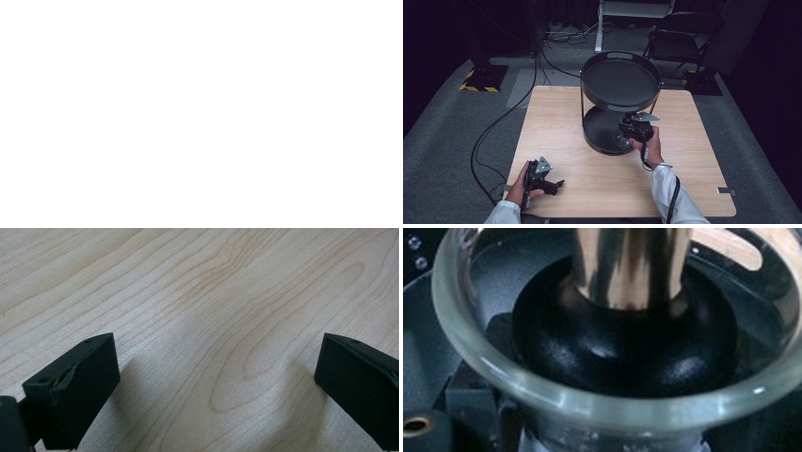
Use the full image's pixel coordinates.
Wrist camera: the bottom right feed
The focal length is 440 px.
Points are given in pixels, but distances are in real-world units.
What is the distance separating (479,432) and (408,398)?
0.494 ft

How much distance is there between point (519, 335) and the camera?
7.8 cm

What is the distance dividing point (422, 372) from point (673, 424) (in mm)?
185

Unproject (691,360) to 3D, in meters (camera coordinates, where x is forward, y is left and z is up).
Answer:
(0.072, -0.014, -0.003)

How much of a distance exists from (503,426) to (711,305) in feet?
0.139

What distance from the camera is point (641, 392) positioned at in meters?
0.071

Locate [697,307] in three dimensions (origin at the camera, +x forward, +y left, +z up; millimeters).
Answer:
(76, -16, 6)

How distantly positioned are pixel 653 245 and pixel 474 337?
3.0 cm

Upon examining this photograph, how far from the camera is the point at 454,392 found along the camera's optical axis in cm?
7.4

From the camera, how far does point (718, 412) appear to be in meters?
0.062

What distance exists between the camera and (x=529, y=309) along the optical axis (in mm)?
78

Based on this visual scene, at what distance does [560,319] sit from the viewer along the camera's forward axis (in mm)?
75

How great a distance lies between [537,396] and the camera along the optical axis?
0.061m

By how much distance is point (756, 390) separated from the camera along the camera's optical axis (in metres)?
0.064
